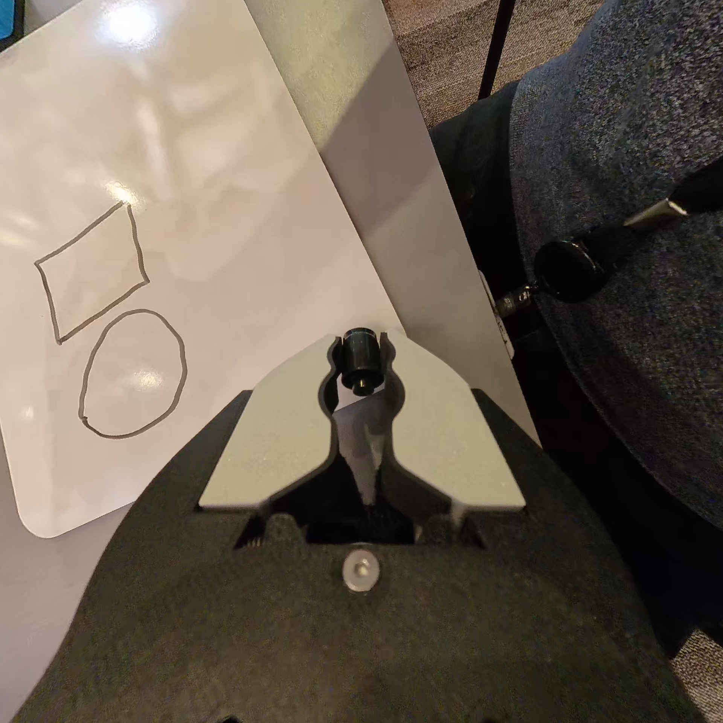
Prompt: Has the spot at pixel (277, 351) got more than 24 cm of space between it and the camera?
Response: No

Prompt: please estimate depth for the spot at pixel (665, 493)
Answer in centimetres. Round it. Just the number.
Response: 18

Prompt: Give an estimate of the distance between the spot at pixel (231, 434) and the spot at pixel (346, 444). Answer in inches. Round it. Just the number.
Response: 3

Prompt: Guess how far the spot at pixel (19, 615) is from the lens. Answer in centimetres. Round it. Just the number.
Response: 16

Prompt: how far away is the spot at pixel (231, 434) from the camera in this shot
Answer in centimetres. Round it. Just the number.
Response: 8

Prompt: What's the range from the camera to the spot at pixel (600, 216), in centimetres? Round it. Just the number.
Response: 13

